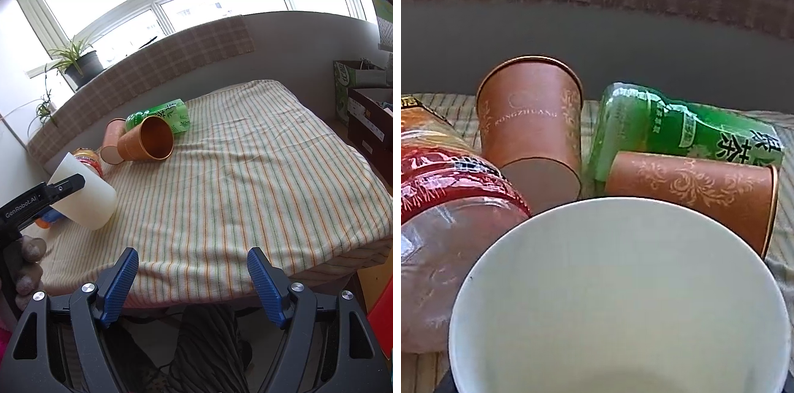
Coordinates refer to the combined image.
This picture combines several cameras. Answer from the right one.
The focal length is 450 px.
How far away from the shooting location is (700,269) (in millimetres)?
117

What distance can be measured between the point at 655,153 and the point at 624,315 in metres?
0.140

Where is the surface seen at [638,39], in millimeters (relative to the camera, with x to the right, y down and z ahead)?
(43, -169, 461)

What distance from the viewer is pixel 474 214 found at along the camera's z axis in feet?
0.497

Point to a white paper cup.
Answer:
[621,355]

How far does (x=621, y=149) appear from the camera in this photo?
256mm

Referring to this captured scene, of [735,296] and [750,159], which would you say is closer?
[735,296]

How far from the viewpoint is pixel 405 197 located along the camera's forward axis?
0.458 feet

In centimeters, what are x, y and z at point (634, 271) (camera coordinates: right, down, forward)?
(1.0, 2.1, 12.7)

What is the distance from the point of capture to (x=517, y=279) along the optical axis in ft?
0.370

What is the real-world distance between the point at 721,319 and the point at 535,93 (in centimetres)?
17.9

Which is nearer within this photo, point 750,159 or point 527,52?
point 750,159

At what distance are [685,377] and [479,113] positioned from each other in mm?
203

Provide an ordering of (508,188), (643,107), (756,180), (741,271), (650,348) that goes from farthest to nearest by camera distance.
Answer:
(643,107), (756,180), (508,188), (650,348), (741,271)

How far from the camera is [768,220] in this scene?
19.7 centimetres

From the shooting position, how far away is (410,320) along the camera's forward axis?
6.13 inches

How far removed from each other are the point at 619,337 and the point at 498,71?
19.3 cm

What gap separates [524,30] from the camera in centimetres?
43.3
